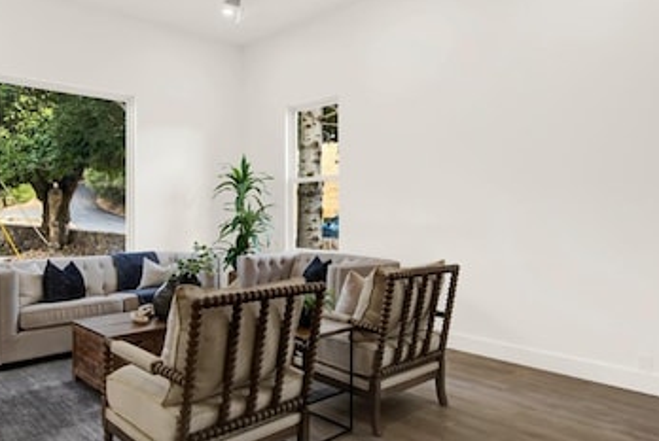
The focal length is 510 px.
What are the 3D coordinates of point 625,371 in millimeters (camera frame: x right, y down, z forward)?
(2089, 1071, 3750)

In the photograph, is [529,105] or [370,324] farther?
[529,105]

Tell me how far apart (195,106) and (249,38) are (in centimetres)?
115

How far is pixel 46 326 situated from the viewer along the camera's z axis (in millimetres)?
4192

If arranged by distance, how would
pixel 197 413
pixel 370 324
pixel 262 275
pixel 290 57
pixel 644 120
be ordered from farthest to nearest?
pixel 290 57 → pixel 262 275 → pixel 644 120 → pixel 370 324 → pixel 197 413

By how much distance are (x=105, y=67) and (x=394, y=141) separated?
3293mm

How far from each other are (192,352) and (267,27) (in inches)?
201

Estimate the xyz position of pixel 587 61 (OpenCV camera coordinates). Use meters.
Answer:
(1.92, -1.19, 3.89)

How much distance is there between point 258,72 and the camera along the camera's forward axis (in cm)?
665

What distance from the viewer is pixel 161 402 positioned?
209cm

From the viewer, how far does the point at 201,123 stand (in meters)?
6.45

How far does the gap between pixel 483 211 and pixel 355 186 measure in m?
1.51

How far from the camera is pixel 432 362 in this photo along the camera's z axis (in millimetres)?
3401

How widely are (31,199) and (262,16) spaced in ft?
10.6

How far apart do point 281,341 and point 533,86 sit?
3102 millimetres

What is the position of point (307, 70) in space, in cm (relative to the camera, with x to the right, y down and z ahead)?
(-27, -178, 601)

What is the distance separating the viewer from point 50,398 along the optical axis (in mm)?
3431

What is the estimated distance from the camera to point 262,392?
2.33 metres

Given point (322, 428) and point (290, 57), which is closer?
point (322, 428)

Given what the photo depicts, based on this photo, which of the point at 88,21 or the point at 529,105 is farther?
the point at 88,21

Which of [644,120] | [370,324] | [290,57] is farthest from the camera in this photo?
[290,57]

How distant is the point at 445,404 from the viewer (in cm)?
343

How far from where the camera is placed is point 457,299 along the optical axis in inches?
185
